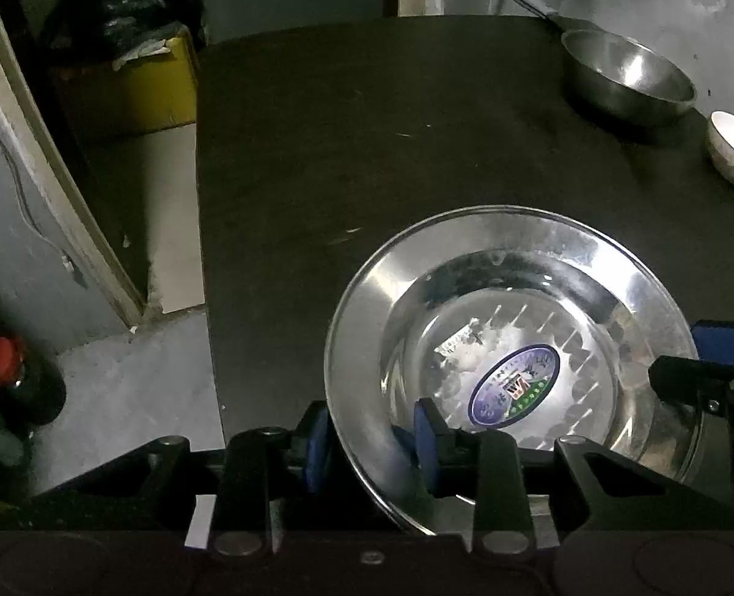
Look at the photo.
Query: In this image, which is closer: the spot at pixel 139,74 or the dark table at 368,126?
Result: the dark table at 368,126
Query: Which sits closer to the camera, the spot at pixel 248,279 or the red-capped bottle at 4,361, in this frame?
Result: the spot at pixel 248,279
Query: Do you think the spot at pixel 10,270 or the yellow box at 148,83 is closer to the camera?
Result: the spot at pixel 10,270
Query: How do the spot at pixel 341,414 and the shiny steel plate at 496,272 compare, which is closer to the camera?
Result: the spot at pixel 341,414
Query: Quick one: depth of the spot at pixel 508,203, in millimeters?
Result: roughly 270 millimeters
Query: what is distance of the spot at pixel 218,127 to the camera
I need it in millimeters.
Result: roughly 318 millimeters
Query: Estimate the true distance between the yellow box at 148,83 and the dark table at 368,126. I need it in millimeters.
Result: roughly 1481 millimeters
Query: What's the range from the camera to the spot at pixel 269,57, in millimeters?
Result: roughly 385 millimeters
